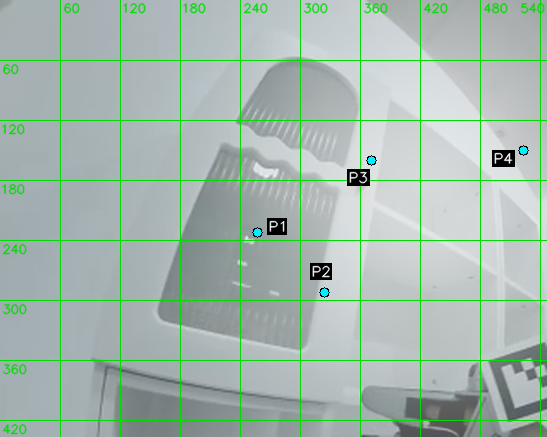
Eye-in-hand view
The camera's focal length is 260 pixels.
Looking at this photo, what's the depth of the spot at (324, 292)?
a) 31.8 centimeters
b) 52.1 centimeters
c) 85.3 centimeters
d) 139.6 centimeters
a) 31.8 centimeters
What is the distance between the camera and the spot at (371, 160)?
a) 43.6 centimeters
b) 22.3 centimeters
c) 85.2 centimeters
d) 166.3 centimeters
a) 43.6 centimeters
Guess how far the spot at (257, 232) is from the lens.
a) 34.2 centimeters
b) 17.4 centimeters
a) 34.2 centimeters
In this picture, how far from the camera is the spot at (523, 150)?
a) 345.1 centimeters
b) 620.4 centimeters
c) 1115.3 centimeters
a) 345.1 centimeters
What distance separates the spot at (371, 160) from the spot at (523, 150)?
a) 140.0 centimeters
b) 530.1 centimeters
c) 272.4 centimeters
b) 530.1 centimeters
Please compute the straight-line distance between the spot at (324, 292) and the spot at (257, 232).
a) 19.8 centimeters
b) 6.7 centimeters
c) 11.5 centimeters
c) 11.5 centimeters
